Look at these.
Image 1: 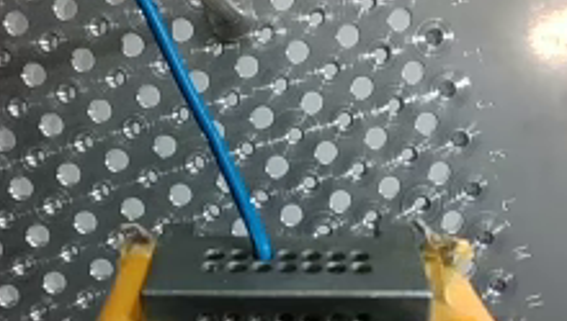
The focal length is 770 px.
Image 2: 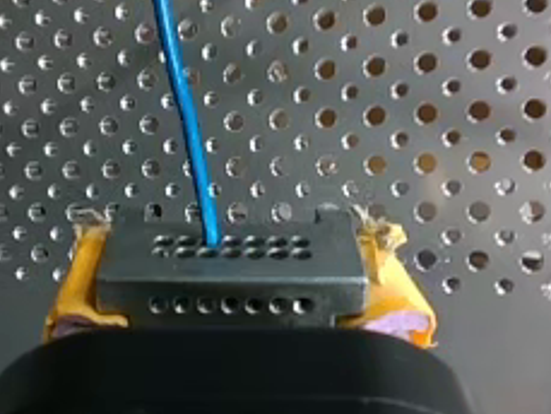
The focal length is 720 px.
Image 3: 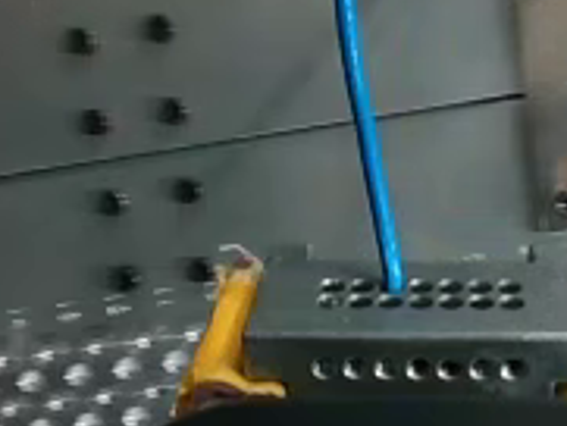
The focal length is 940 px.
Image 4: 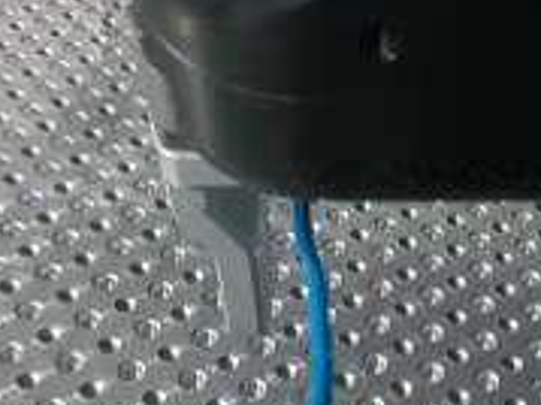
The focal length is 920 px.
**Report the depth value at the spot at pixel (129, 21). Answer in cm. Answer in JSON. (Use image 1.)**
{"result_cm": 30.2}

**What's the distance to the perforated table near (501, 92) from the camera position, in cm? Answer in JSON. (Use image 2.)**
{"result_cm": 28.8}

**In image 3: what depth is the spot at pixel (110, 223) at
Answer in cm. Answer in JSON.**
{"result_cm": 37.5}

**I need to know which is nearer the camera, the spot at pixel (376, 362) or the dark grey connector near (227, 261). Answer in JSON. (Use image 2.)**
{"result": "spot at pixel (376, 362)"}

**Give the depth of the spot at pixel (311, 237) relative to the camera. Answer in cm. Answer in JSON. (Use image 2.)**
{"result_cm": 12.0}

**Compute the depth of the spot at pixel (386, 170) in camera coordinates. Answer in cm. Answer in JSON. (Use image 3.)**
{"result_cm": 34.7}

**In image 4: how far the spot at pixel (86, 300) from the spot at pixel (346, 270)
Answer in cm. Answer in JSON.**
{"result_cm": 9.8}

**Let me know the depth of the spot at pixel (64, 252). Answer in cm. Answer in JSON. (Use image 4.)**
{"result_cm": 35.0}

